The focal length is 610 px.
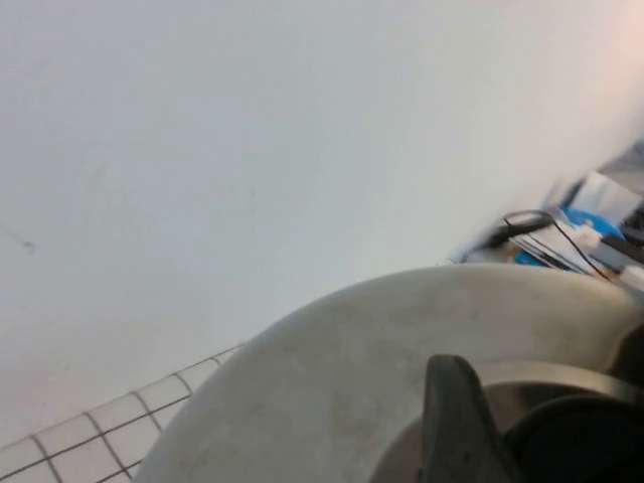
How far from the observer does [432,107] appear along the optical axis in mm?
744

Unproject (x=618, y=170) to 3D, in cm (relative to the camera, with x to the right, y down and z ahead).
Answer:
(93.2, -24.7, 190.8)

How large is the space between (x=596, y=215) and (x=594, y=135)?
57.0 cm

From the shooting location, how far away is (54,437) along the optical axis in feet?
1.796

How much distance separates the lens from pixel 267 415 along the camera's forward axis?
149 millimetres

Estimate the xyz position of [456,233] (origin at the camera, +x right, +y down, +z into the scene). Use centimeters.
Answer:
(23.9, -2.8, 105.7)

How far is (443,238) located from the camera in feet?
3.361

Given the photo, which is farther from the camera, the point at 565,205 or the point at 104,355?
the point at 565,205

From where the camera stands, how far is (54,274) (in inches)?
17.68

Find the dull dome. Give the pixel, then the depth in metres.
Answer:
[332,382], 0.153 metres

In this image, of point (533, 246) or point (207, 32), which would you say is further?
point (533, 246)

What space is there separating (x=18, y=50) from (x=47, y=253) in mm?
143

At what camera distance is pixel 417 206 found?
87.4 cm

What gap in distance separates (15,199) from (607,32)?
98.9cm

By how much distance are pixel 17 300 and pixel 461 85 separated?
568 mm

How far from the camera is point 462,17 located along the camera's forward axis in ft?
2.223

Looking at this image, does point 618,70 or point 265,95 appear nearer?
point 265,95

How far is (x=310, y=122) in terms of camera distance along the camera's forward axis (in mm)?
584
